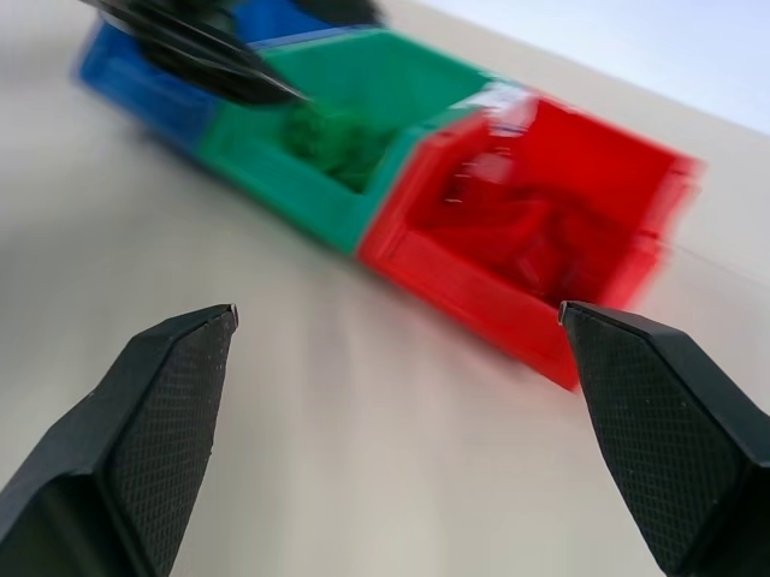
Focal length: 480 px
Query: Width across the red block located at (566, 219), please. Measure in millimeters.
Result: 126mm.
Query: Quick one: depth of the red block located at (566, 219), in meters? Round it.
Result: 0.31m.
